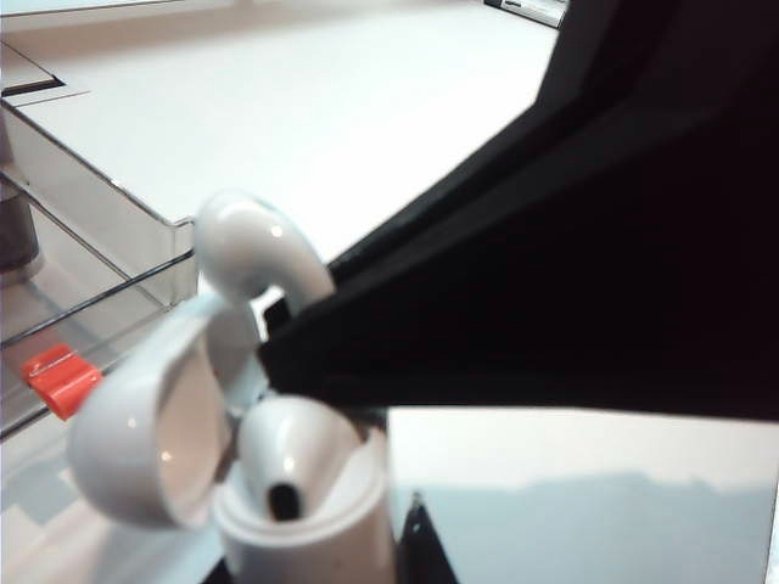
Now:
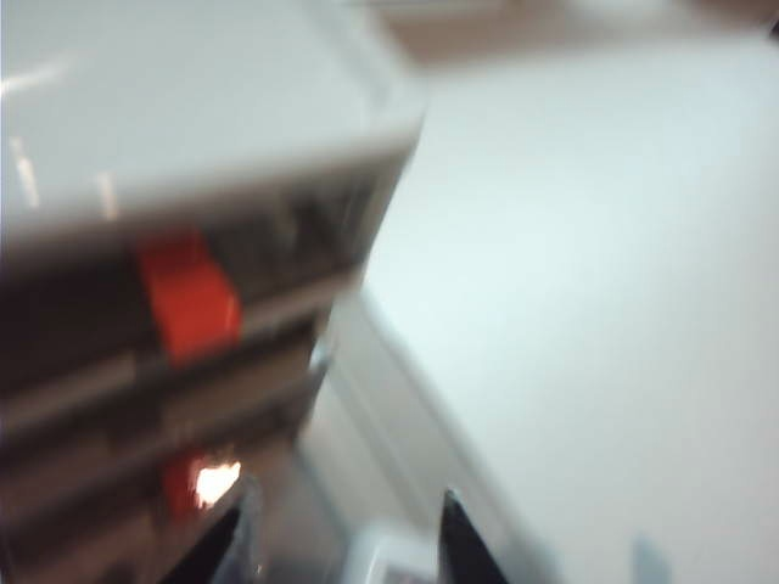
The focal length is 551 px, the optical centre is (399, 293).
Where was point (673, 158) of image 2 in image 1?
[388, 86]
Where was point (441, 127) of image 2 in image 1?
[169, 81]
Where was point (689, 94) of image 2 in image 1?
[405, 44]
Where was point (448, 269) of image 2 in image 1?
[176, 171]
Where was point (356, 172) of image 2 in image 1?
out of view
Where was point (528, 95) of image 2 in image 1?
[255, 54]
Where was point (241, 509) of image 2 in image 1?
on the gripper
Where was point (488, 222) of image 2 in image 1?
[215, 138]
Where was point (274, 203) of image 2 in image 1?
out of view
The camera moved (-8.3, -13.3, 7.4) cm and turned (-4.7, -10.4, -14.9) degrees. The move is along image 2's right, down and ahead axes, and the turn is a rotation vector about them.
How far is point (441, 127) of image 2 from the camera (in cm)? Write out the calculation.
Match in image 1: (169, 81)
Lens distortion: small
Corrected for the turn = (169, 81) rotated by (4.7, 10.4, 14.9) degrees = (338, 0)
Disparity in y = 0 - 127 = -127 px
Pixels from centre = 0 - 293 = -293 px
Depth = (focal length * move down - pixels from centre * move ahead) / disparity = (551 * (-13.3) - (-293) * 7.4) / (-127) = (-7328.3 - (-2168.2)) / (-127) = -5160.1 / (-127) = 40.6 cm
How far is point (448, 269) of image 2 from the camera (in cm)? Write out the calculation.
Match in image 1: (176, 171)
Lens distortion: small
Corrected for the turn = (176, 171) rotated by (4.7, 10.4, 14.9) degrees = (323, 90)
Disparity in y = 90 - 269 = -179 px
Pixels from centre = 90 - 293 = -203 px
Depth = (focal length * move down - pixels from centre * move ahead) / disparity = (551 * (-13.3) - (-203) * 7.4) / (-179) = (-7328.3 - (-1502.2)) / (-179) = -5826.1 / (-179) = 32.5 cm
